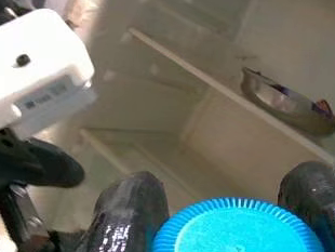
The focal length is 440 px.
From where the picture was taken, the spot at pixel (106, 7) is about 63 cm away.
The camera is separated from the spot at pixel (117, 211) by 8 cm.
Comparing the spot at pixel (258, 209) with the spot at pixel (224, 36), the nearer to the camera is the spot at pixel (258, 209).
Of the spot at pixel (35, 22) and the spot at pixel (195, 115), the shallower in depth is the spot at pixel (35, 22).
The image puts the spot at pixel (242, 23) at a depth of 83 cm.
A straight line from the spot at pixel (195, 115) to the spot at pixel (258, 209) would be 80 cm long.
